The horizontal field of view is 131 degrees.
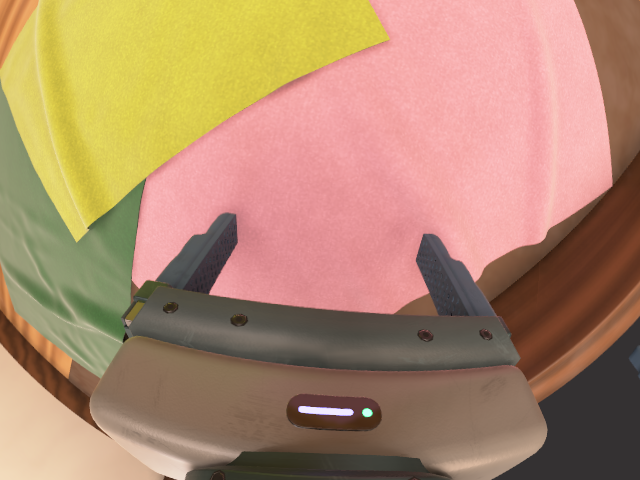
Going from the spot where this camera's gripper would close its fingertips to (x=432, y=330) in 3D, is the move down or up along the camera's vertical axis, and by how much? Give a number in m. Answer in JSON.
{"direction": "down", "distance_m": 0.027}

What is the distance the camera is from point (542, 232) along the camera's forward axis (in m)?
0.173

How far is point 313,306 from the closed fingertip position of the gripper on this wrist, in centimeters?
7.9

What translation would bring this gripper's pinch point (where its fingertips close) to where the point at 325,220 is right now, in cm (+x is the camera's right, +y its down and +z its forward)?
(-0.2, -1.2, 2.2)

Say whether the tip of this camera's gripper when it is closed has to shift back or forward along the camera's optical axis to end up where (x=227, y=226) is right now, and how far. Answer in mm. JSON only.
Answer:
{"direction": "back", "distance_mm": 20}

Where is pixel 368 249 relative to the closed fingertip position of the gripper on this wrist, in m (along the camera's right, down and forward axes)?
(0.029, 0.008, 0.031)

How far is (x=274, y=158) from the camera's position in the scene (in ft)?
0.552

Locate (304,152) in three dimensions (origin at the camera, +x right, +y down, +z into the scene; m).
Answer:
(-0.010, -0.054, 0.166)

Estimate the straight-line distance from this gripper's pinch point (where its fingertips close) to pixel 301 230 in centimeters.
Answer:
3.2

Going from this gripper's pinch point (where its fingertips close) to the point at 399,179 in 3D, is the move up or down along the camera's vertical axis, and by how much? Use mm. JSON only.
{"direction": "up", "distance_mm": 36}

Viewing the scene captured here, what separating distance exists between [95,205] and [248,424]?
0.730ft

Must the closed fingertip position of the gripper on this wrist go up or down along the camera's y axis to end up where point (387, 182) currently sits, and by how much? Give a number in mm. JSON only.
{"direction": "up", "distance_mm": 35}

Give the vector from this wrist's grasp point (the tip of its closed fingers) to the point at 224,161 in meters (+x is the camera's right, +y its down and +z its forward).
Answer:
(-0.067, -0.050, 0.006)

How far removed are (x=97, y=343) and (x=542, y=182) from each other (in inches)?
20.07

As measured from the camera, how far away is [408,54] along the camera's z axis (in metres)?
0.135

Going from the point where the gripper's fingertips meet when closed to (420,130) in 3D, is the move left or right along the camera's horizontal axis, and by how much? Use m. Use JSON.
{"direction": "right", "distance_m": 0.056}

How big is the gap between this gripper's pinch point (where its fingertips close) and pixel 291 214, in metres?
0.036

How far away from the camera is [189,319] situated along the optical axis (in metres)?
0.067

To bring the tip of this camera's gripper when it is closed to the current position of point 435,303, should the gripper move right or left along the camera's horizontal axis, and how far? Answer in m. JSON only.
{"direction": "right", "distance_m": 0.053}

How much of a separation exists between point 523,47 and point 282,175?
19.1 cm
